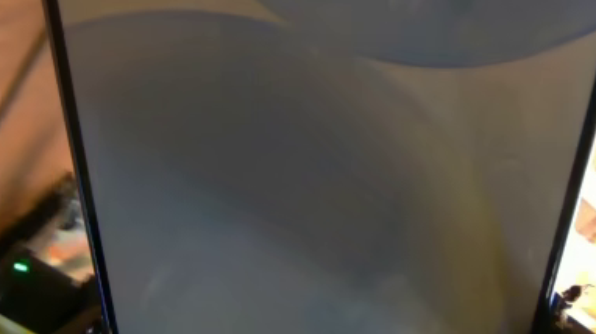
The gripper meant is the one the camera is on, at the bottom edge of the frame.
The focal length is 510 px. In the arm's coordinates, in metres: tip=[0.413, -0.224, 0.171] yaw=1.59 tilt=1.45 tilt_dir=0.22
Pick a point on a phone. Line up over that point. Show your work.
Phone: pixel (337, 38)
Spot straight below the gripper: (297, 333)
Error right in the picture ≈ 0.049 m
Error up in the picture ≈ 0.015 m
Picture right, in the arm's axes = (cos(yaw), sin(yaw)) = (cos(1.59), sin(1.59)) = (-0.019, 1.000)
Picture up, in the arm's axes = (-sin(yaw), cos(yaw)) = (-1.000, -0.019)
Move = error right · picture right + error up · picture up = 0.049 · (-0.019, 1.000) + 0.015 · (-1.000, -0.019) = (-0.016, 0.049) m
Target = tip + move = (0.413, -0.224) + (-0.016, 0.049) = (0.397, -0.175) m
Distance to move = √((-0.016)² + 0.049²) = 0.052 m
Already lined up (within 0.02 m)? 0.052 ≥ 0.02, so no
